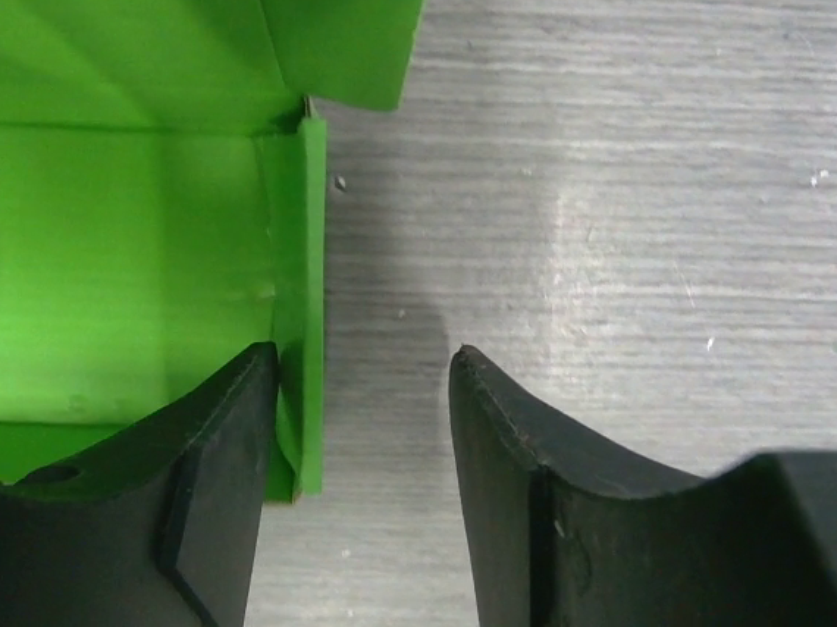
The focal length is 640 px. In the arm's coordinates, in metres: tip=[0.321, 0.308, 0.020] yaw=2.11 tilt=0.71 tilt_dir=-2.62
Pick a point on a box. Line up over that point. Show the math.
Box: at (40, 128)
Going straight down, the gripper lands at: (359, 349)
Offset right in the picture ≈ -0.073 m
Offset up in the picture ≈ 0.054 m
Picture right, in the arm's axes = (cos(yaw), sin(yaw)) = (cos(2.11), sin(2.11)) = (-0.513, 0.858)
Picture up, in the arm's axes = (-sin(yaw), cos(yaw)) = (-0.858, -0.513)
Move = offset right × picture right + offset up × picture up = -0.073 × (-0.513, 0.858) + 0.054 × (-0.858, -0.513) = (-0.009, -0.090) m
Goal = tip + move = (0.321, 0.308) + (-0.009, -0.090) = (0.312, 0.218) m
Length of the move = √((-0.009)² + (-0.090)²) = 0.090 m
Lined up already (within 0.02 m)? 0.090 ≥ 0.02, so no
